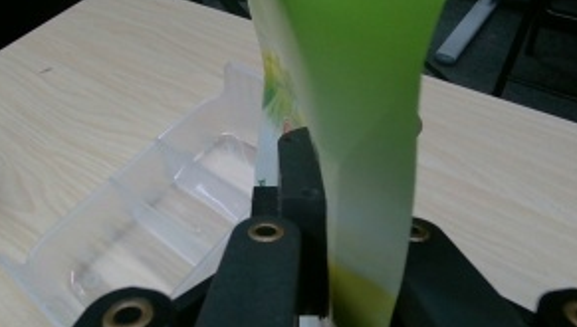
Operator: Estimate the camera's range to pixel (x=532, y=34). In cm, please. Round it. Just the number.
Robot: 128
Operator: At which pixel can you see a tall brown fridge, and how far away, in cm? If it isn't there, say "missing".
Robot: missing
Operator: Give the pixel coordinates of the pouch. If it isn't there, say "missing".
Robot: (x=351, y=48)
